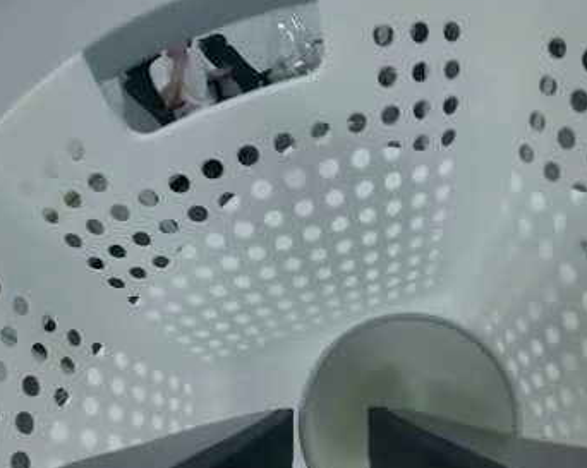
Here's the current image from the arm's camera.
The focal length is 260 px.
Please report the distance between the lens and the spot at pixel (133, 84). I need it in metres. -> It's about 1.658 metres away.
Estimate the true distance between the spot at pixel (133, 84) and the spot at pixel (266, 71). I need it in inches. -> 40.2 inches
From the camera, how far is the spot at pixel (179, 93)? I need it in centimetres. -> Its depth is about 163.4 centimetres.
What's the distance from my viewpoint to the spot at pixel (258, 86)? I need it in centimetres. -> 248.2 centimetres.
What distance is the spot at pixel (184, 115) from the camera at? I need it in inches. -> I'd estimate 72.5 inches.
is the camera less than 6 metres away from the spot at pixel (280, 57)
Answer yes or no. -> yes
